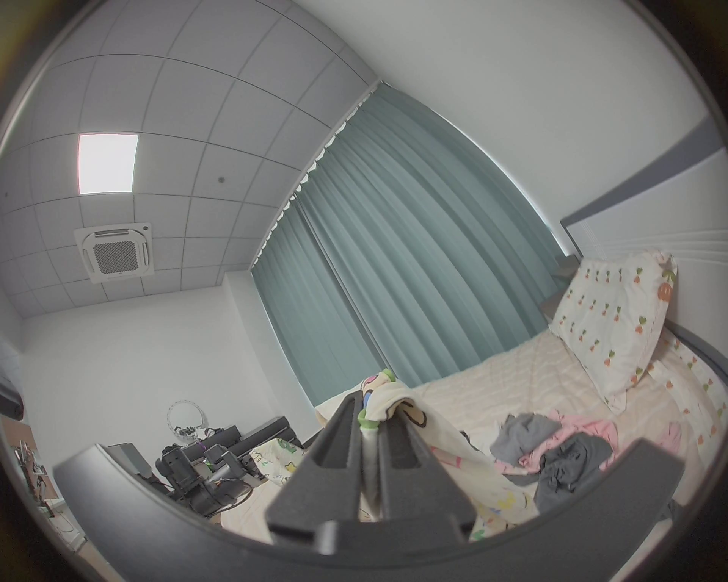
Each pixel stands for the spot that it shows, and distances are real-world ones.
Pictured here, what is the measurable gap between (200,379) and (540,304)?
12.492 feet

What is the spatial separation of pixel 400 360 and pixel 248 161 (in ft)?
8.11

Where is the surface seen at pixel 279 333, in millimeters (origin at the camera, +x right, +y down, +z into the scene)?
(-1306, 653, 2860)

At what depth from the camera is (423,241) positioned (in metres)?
1.49

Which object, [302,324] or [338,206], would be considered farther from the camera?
[302,324]

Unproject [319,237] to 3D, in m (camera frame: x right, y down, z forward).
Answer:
(-0.491, -0.595, 2.109)

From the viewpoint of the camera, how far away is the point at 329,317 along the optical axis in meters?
2.17

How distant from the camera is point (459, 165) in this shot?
4.051 feet

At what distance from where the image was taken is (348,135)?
5.678ft

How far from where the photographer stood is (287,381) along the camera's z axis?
104.20 inches

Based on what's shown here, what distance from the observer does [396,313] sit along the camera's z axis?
170.2 cm

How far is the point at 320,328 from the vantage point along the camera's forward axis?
229.3 cm

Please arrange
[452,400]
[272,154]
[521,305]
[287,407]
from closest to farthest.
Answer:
[452,400] < [521,305] < [272,154] < [287,407]

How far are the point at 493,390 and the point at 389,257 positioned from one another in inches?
49.48

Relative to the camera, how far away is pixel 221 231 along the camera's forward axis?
2.14m

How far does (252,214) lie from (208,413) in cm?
272.3

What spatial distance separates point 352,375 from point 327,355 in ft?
1.33

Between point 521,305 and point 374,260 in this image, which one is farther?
point 374,260

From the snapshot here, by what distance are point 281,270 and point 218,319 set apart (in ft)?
4.62

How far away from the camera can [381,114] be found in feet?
4.89

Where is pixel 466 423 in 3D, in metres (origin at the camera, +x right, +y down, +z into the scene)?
(0.412, 0.529, 0.640)

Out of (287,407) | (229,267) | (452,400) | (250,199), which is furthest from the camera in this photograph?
(229,267)

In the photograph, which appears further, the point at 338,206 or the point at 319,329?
the point at 319,329
